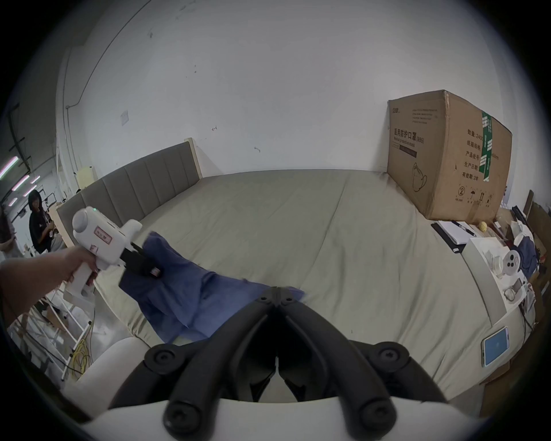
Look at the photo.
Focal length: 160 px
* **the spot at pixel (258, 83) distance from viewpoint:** 847 millimeters
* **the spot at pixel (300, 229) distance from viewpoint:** 512 millimeters
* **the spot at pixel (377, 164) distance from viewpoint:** 935 millimeters
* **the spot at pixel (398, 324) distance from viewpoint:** 213 millimeters
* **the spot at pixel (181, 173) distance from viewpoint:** 1119 millimeters
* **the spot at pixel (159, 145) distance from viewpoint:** 1320 millimeters
